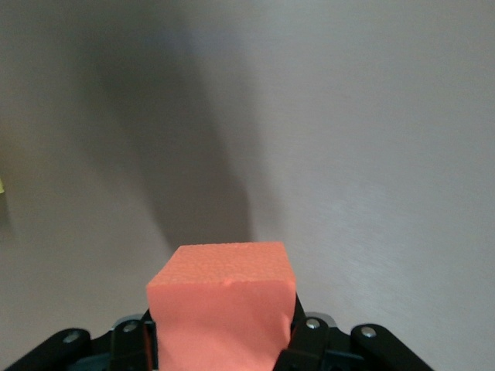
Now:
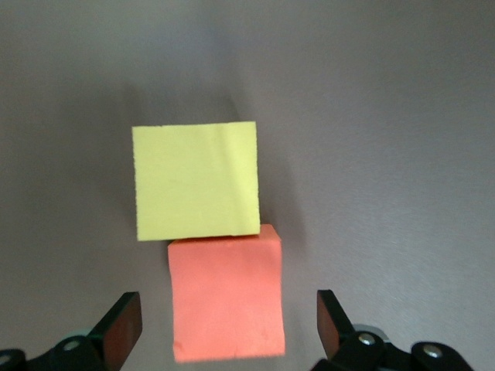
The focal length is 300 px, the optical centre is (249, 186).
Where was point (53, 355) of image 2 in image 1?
on the gripper
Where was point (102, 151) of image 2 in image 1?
out of view
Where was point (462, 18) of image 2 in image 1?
out of view
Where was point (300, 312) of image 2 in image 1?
[44, 253]
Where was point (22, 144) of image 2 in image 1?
out of view
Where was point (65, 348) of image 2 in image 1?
on the gripper
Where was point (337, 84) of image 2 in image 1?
[38, 53]
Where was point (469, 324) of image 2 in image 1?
[173, 247]
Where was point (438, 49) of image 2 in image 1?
[114, 12]
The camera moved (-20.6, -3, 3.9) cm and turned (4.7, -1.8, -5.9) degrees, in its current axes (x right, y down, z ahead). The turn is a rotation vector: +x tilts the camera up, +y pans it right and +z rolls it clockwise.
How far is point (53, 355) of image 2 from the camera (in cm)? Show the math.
Same point in image 1: it moves with the camera, so can't triangulate
Depth by eye ≈ 9.8 cm
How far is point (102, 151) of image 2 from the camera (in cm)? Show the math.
Same point in image 1: out of view, so can't triangulate
Depth by eye ≈ 22.3 cm
